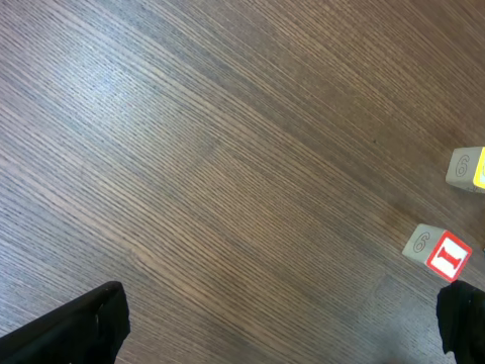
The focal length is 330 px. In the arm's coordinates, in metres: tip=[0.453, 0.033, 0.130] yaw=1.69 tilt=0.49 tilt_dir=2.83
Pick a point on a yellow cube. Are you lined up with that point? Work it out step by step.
Yellow cube: pixel (482, 169)
Where the gripper would land: (243, 226)
Offset right in the image ≈ 0.172 m
Offset up in the image ≈ 0.043 m
Image right, in the arm's axes = (cos(yaw), sin(yaw)) = (cos(1.69), sin(1.69)) = (-0.119, 0.993)
Image up, in the arm's axes = (-sin(yaw), cos(yaw)) = (-0.993, -0.119)
Move = offset right × image right + offset up × image up = 0.172 × (-0.119, 0.993) + 0.043 × (-0.993, -0.119) = (-0.063, 0.166) m
New position = tip + move = (0.453, 0.033) + (-0.063, 0.166) = (0.390, 0.199) m
Distance to move = √((-0.063)² + 0.166²) = 0.178 m
Lined up (within 0.02 m)? 0.178 ≥ 0.02, so no
